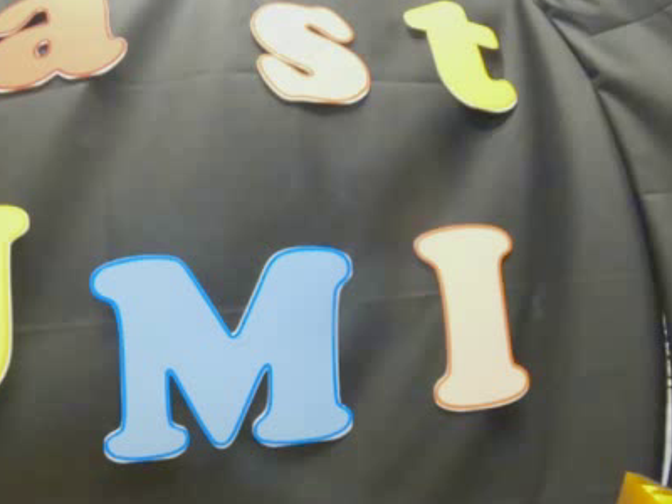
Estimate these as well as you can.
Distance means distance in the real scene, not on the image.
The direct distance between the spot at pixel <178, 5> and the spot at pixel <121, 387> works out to 83 cm.
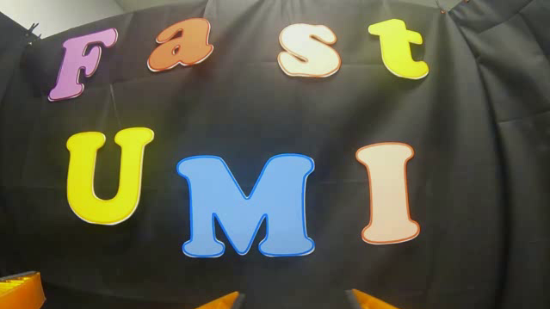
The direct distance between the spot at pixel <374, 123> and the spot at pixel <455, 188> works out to 32 cm.
